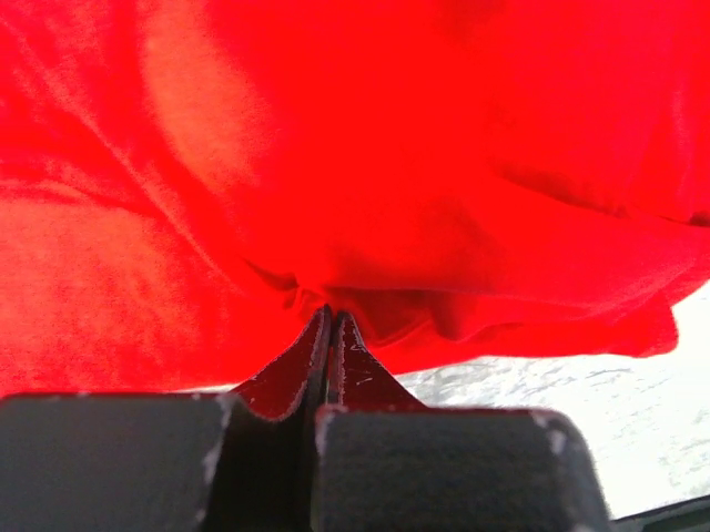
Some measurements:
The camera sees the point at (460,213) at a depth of 13.5 cm.
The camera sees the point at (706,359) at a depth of 23.1 cm.
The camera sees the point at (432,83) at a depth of 12.3 cm.
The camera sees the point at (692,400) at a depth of 24.9 cm.
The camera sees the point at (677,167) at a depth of 15.2 cm.
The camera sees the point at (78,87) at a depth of 11.2 cm.
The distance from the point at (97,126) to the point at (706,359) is 29.6 cm.
